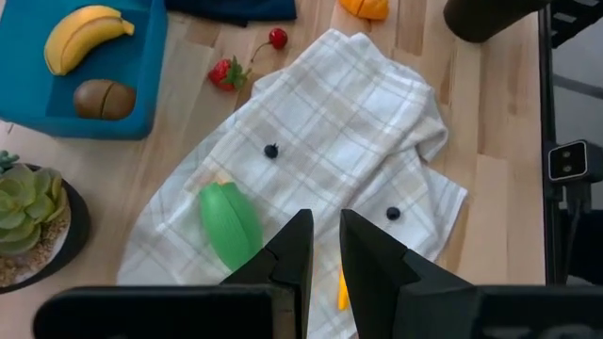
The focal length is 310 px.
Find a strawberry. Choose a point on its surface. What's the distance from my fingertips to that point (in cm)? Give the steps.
Where the fingertips would meet: at (331, 225), depth ≈ 11.0 cm
Strawberry: at (227, 76), depth ≈ 33.7 cm
Forward = object depth - fingertip depth = 33.7 - 11.0 = 22.7 cm
Right of the fingertips ≈ -9.4 cm
Down from the fingertips ≈ -12.5 cm
Distance = √(forward² + right² + down²) = √(22.7² + (-9.4)² + (-12.5)²) = 27.6 cm
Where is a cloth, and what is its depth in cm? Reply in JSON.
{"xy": [344, 107], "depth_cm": 35.6}
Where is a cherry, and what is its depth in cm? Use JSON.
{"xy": [277, 37], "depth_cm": 37.1}
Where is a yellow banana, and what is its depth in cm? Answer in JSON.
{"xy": [92, 24], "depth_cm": 31.5}
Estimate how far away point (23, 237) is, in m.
0.219
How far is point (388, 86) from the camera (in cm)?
36.9
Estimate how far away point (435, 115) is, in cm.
36.4
